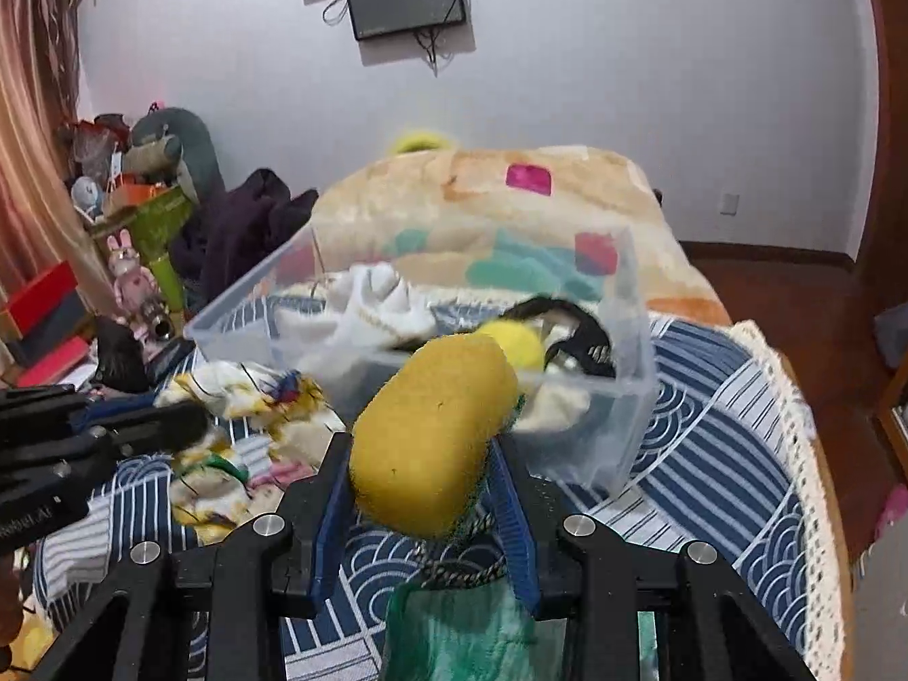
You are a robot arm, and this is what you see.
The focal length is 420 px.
If the yellow sponge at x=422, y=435 and the yellow ball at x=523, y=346 were slid sideways until both sat on one line of sight from the camera, which would be hidden behind the other, the yellow ball or the yellow sponge? the yellow ball
For which would a laser rangefinder at the camera measure a longer light flight time: the yellow sponge or the yellow ball? the yellow ball
